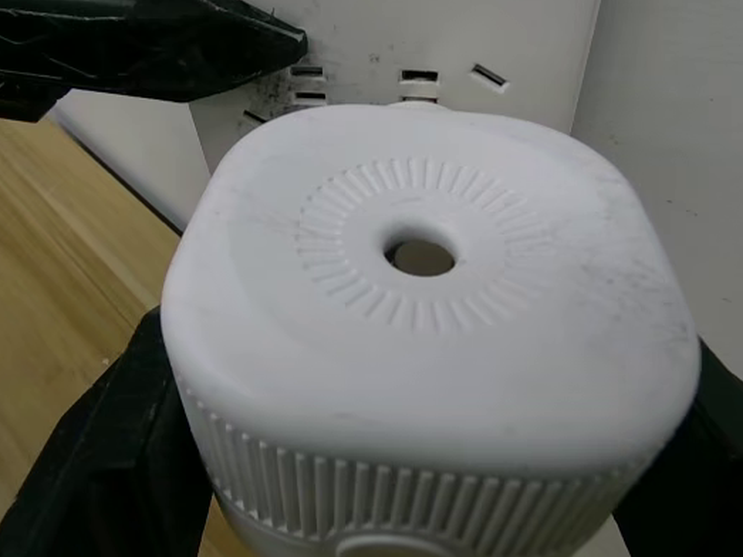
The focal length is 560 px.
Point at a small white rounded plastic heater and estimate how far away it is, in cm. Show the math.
Position in the image: (428, 326)
Edges: (165, 340), (695, 340)
Span in pixels = 695 - 165 = 530 px
True span ≈ 5.8 cm
Distance from the camera = focal length · true span / span in pixels = 560 · 5.8 / 530 = 6.1 cm
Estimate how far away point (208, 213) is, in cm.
6.8
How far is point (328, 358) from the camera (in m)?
0.056
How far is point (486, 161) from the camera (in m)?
0.077
